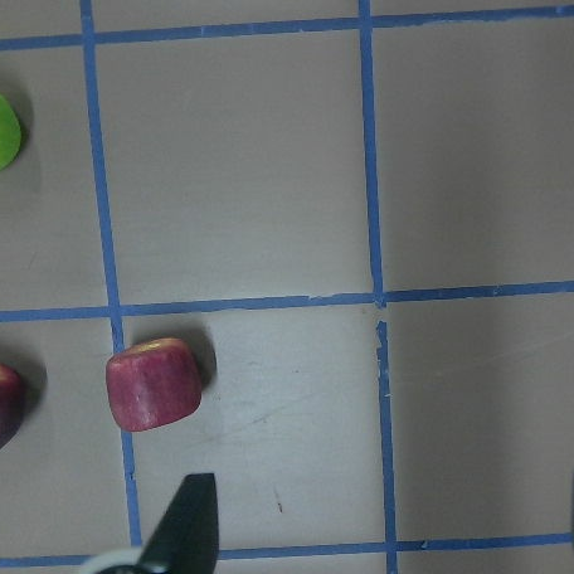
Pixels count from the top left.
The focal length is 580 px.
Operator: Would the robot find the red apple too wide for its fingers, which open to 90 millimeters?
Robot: No
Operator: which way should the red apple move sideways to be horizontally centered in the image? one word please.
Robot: Right
